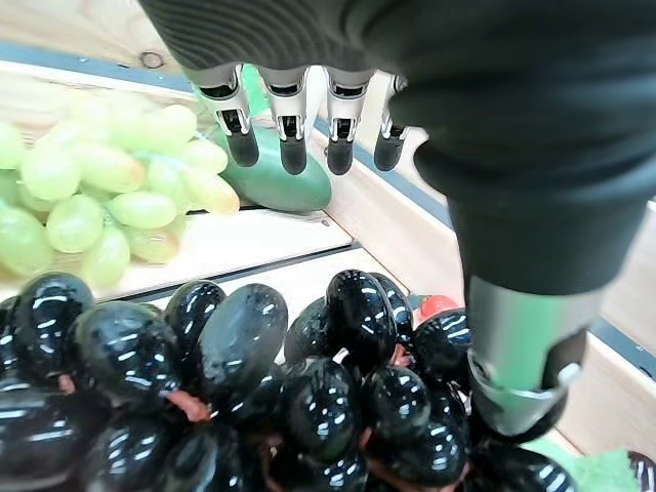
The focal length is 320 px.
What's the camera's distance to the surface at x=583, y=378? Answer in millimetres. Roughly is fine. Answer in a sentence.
It's 256 millimetres away.
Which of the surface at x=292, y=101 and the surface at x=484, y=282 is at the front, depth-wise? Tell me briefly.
Should be the surface at x=484, y=282.
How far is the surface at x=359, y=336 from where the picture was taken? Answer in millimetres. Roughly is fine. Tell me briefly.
Estimated at 90 millimetres.
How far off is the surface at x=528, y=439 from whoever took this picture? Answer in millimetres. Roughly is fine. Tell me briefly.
85 millimetres from the camera.
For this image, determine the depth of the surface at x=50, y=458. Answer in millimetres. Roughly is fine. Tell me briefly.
Somewhere near 73 millimetres.
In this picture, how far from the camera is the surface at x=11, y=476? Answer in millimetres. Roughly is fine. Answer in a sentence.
It's roughly 72 millimetres from the lens.
